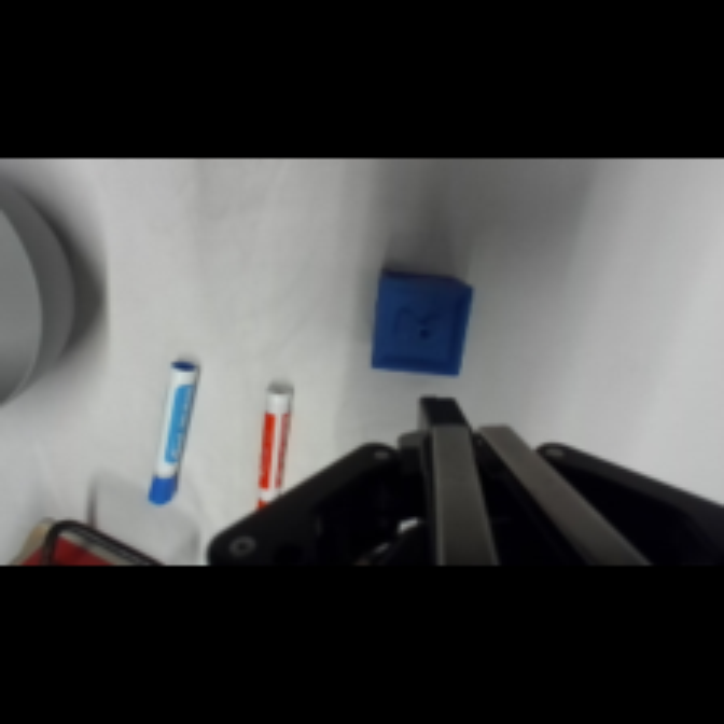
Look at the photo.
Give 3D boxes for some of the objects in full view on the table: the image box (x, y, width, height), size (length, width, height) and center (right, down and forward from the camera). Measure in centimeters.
- blue and white marker: [149, 362, 51, 145], [11.8, 1.9, 1.6], [-14.2, 5.6, 30.0] cm

